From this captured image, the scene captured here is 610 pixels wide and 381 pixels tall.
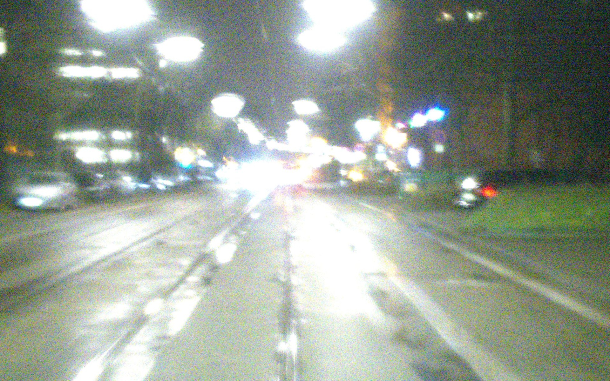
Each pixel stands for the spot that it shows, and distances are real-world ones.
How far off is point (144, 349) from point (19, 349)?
3.32 ft

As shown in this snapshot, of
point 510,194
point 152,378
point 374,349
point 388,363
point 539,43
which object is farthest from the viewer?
point 539,43

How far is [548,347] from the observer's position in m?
9.39

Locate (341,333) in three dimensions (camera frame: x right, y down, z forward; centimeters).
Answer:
(35, 133, 992)

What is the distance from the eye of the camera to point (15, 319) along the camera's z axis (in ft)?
34.8

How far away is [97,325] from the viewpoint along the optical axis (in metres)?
10.3

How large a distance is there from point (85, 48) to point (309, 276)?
32402 millimetres

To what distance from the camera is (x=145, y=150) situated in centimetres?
6624

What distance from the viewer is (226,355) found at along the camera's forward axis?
863cm

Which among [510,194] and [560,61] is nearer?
[510,194]

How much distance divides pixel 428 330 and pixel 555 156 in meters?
62.1

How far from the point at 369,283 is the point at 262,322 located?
4232mm

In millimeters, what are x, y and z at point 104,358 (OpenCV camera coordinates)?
(-1575, 1355, 8612)

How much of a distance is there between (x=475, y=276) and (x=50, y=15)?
88.6 feet

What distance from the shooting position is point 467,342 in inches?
381

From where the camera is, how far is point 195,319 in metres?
10.6

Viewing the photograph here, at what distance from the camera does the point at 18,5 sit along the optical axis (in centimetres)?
3470

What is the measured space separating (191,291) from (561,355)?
210 inches

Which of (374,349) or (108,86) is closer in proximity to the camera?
(374,349)

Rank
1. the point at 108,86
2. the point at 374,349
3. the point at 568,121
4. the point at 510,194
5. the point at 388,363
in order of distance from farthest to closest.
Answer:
1. the point at 568,121
2. the point at 108,86
3. the point at 510,194
4. the point at 374,349
5. the point at 388,363

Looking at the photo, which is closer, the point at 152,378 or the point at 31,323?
the point at 152,378

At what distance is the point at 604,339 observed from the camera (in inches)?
390

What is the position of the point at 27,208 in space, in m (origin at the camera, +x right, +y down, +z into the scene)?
(-9.00, 0.70, 35.60)
